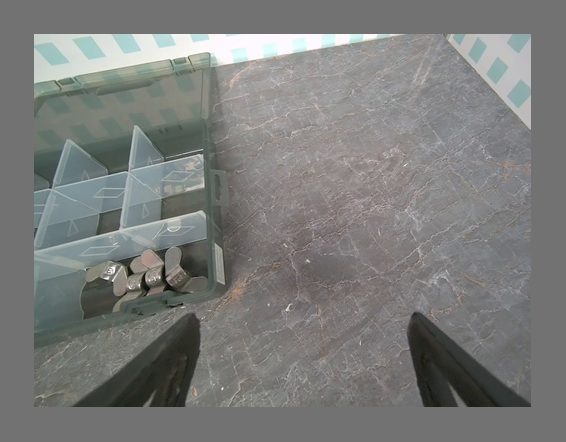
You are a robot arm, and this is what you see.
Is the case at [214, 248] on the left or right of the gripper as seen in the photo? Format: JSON {"answer": "left"}
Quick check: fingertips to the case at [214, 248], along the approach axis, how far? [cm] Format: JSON {"answer_cm": 9.8}
